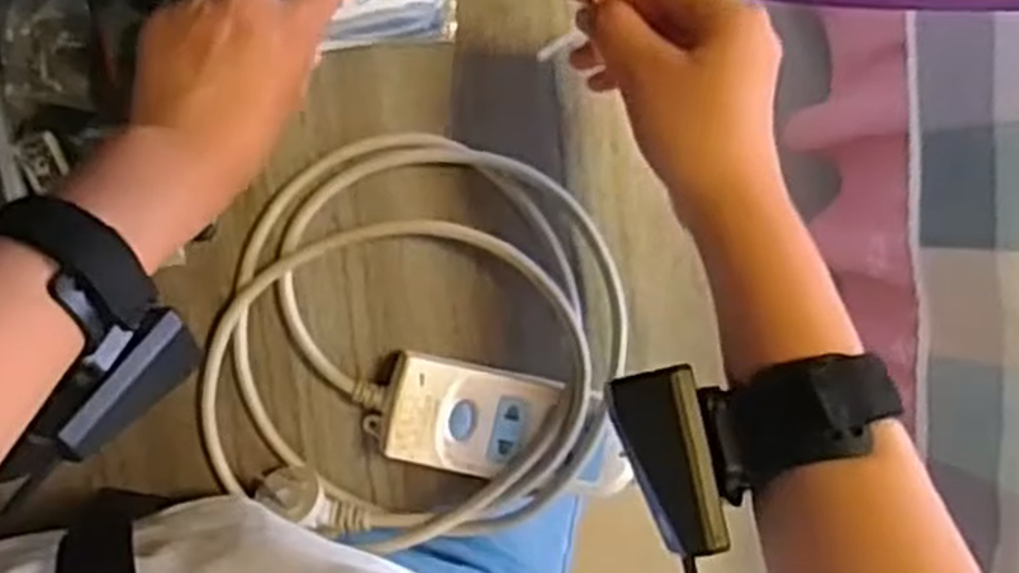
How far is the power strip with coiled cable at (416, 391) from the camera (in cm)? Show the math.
Endpoints: (205, 343), (632, 343)
Real size ~ 21.1 cm
Size in the image = 632 - 205 = 427 px
Focal length ~ 1030 px
Depth = focal length * real size / size in the image = 1030 * 21.1 / 427 = 50.9 cm
